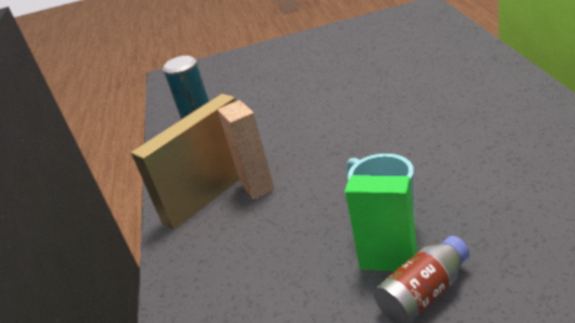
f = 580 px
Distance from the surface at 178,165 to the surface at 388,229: 30 cm
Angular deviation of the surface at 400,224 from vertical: 0°
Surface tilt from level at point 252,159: 90°
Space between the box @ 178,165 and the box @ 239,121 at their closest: 1 cm
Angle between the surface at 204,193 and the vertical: 0°
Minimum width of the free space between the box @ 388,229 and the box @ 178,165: 25 cm
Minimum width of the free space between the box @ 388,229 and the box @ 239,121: 19 cm
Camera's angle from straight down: 57°
